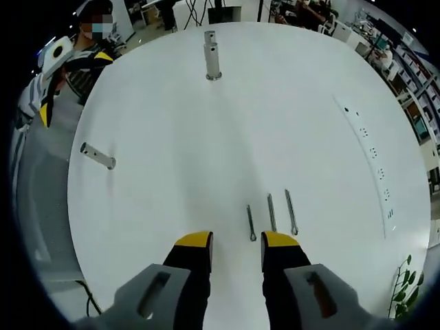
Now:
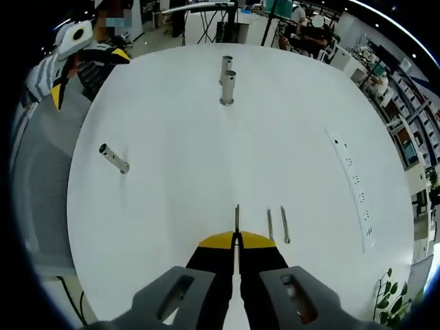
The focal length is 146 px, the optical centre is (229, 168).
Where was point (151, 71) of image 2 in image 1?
[138, 64]
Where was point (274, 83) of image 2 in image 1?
[269, 53]
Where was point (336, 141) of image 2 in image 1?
[346, 110]
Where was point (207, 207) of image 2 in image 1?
[195, 196]
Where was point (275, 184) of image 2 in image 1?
[276, 163]
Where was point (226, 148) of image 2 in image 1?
[215, 126]
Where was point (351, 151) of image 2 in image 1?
[365, 121]
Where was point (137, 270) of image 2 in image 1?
[131, 268]
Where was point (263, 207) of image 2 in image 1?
[263, 192]
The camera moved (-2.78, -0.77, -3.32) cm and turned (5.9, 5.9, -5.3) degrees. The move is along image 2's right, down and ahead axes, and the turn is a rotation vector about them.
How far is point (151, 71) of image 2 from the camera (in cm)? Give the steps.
Match in image 1: (138, 64)
Lens distortion: too large to triangulate
Depth ≈ 28.4 cm
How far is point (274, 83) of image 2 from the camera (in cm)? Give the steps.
Match in image 1: (269, 53)
Lens distortion: too large to triangulate
Depth ≈ 30.1 cm
